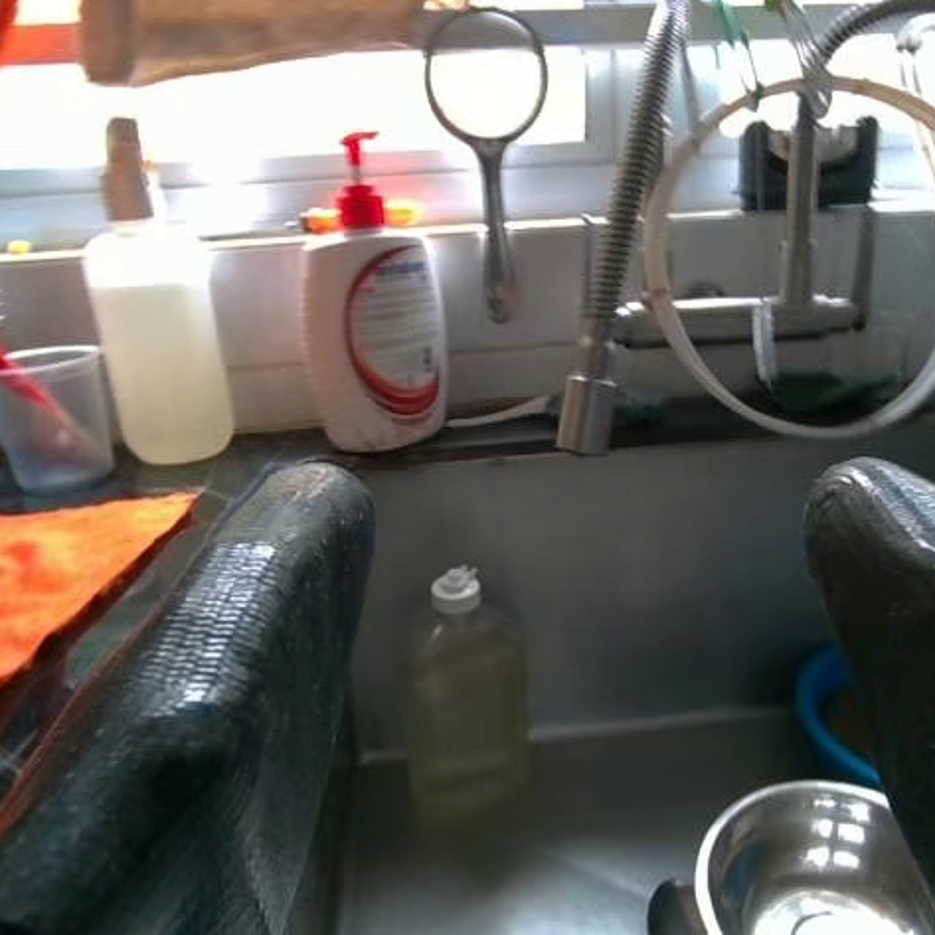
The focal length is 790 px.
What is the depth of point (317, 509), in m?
0.085
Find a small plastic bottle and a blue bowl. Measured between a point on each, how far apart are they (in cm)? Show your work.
Small plastic bottle: pixel (469, 748), depth ≈ 48.3 cm
Blue bowl: pixel (825, 677), depth ≈ 54.9 cm
Gap in the image plane ≈ 24.5 cm
Depth gap = 54.9 - 48.3 = 6.6 cm
Straight-line distance = sqrt(gap in the image plane^2 + depth gap^2) = sqrt(24.5^2 + 6.6^2) = 25.4 cm
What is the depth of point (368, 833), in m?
0.490
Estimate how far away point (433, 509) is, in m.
0.500
